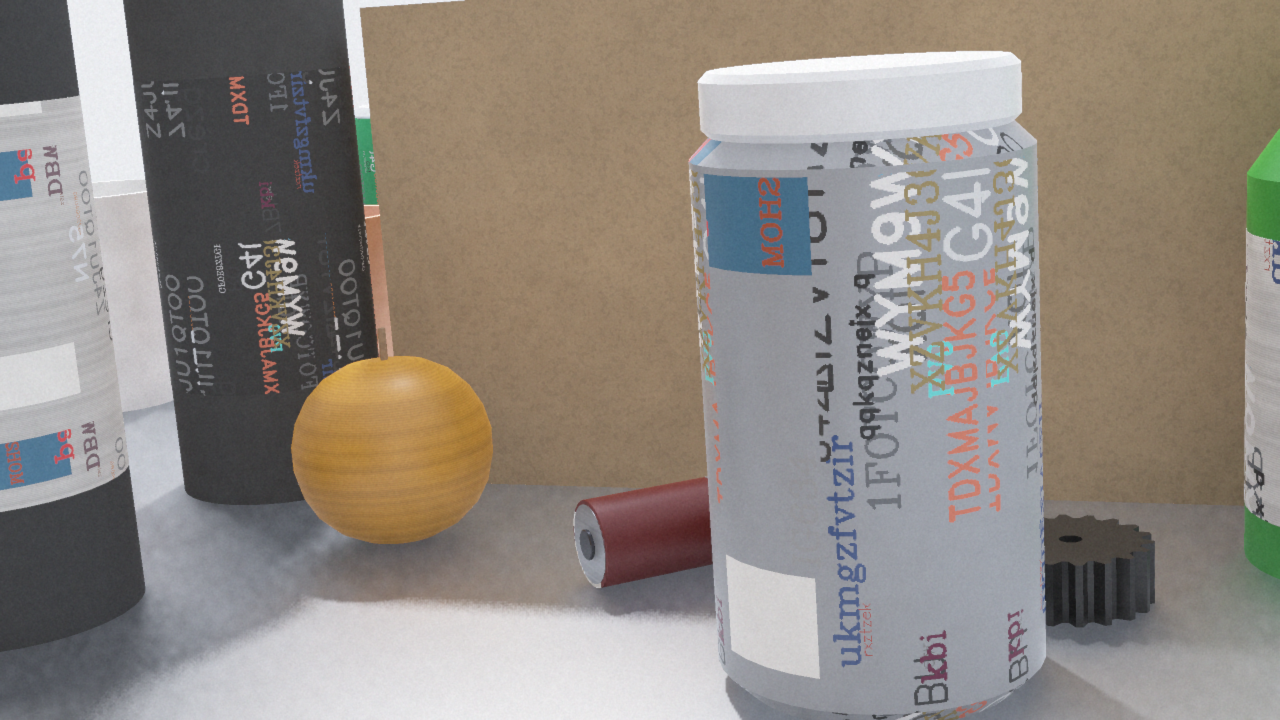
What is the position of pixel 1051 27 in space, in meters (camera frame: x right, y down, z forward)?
(0.125, -0.101, 0.515)

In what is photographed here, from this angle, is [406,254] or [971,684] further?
[406,254]

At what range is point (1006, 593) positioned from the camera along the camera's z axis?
38.4cm

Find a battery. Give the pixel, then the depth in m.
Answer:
(644, 532), 0.485 m

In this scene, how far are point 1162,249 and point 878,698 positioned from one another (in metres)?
0.21

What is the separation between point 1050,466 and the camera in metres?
0.54

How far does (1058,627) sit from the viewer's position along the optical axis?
0.44m

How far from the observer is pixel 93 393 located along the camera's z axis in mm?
485

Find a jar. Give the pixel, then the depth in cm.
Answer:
(872, 382), 36.4 cm

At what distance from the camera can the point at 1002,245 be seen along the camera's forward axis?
1.207 ft

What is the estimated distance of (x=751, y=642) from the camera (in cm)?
39.4

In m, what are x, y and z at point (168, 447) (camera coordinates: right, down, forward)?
(-0.193, 0.036, 0.696)

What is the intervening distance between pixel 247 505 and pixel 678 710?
250 mm

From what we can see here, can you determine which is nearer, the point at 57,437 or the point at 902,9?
the point at 57,437

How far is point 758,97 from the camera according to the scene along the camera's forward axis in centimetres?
36.4

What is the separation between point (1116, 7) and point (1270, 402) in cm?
13.0

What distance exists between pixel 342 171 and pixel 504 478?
0.12 m

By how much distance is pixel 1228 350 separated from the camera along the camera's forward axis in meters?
0.52
